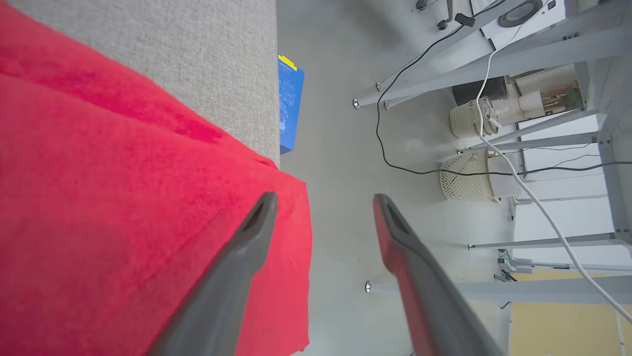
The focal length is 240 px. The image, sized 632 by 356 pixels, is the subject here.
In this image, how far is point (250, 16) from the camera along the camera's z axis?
225 mm

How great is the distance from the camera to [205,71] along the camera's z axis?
17.2 centimetres

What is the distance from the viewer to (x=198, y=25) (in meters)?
0.173

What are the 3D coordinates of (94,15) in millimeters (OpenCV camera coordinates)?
(-119, -87, 123)

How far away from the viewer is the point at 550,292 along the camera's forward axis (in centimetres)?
54.1

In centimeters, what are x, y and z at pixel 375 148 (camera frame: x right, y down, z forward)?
(26.5, -12.6, 108.4)

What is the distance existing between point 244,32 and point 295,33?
78.6 centimetres

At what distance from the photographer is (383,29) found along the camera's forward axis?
1.374 meters

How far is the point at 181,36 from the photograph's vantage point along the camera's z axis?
0.161 metres

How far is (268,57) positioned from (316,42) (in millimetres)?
847

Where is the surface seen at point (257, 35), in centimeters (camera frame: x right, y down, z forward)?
(-5.5, -13.3, 22.7)

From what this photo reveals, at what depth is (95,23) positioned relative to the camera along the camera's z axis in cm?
12.3

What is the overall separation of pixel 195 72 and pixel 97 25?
55 millimetres

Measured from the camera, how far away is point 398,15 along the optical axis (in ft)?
5.006

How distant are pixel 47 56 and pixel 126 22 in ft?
0.180

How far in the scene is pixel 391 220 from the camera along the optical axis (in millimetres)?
89

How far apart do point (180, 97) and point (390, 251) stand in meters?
0.153
